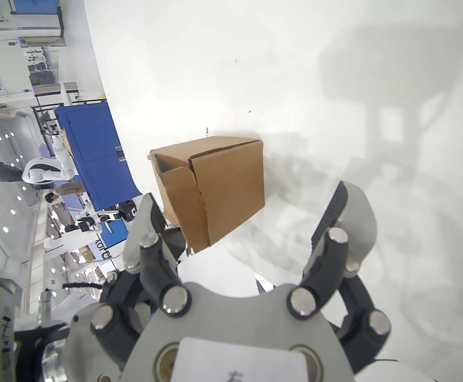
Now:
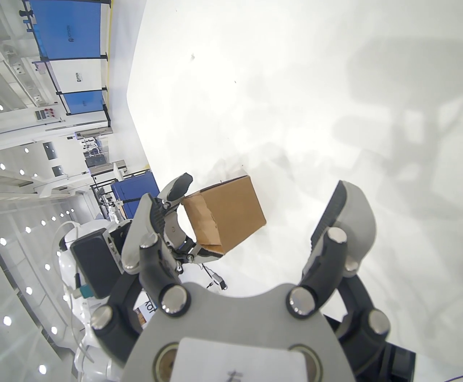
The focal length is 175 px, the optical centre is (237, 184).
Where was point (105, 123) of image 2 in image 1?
[57, 32]
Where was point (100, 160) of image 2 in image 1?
[47, 78]
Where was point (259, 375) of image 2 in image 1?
on the gripper
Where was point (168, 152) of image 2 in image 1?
[131, 73]
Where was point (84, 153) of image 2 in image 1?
[29, 66]
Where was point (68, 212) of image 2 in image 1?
[7, 135]
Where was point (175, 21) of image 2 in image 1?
out of view
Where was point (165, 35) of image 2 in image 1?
out of view
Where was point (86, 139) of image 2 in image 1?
[32, 49]
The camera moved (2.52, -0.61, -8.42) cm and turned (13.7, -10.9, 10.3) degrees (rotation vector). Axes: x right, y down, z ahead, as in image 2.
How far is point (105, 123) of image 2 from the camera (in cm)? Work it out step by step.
Match in image 1: (57, 32)
Lens distortion: too large to triangulate
Estimated depth ~ 494.2 cm
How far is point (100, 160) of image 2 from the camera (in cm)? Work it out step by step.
Match in image 1: (47, 78)
Lens distortion: too large to triangulate
Estimated depth ~ 483.6 cm
